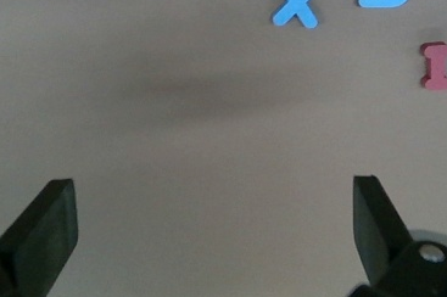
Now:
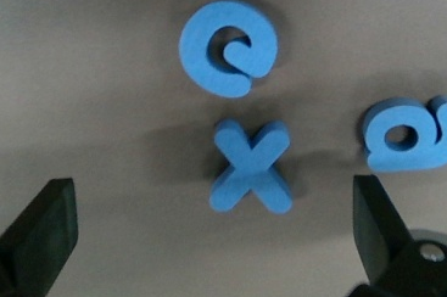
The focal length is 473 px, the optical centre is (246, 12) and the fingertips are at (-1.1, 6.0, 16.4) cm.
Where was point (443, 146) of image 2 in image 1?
out of view
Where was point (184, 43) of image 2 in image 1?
out of view
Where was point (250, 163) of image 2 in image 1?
out of view
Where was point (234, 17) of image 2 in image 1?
out of view
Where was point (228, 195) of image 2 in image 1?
[283, 17]
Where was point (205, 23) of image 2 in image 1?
out of view
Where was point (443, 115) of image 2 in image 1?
out of view
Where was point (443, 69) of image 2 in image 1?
out of view
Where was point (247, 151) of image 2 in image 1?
out of view
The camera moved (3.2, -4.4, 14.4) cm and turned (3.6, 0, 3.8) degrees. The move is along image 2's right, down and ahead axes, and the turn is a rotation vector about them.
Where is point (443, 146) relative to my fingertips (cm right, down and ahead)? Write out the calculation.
Same point in image 1: out of view, so can't triangulate
Depth by eye ≈ 15.8 cm
Right of the camera = (x - centre x) · depth / focal length = (443 - 246) · 15.8 / 473 = 6.6 cm
Down from the camera = (y - centre y) · depth / focal length = (146 - 12) · 15.8 / 473 = 4.5 cm
Offset = (right, down, depth) - fingertips = (6.6, 4.5, 15.8) - (-1.1, 6.0, 16.4) = (7.7, -1.5, -0.6) cm
Is that point where the fingertips would close? no
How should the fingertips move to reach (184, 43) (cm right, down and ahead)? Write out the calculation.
Same point in image 1: out of view, so can't triangulate
Depth by eye ≈ 15.4 cm
Right of the camera = (x - centre x) · depth / focal length = (184 - 246) · 15.4 / 473 = -2.0 cm
Down from the camera = (y - centre y) · depth / focal length = (43 - 12) · 15.4 / 473 = 1.0 cm
Offset = (right, down, depth) - fingertips = (-2.0, 1.0, 15.4) - (-1.1, 6.0, 16.4) = (-0.9, -5.0, -1.0) cm
Is that point where the fingertips would close? no
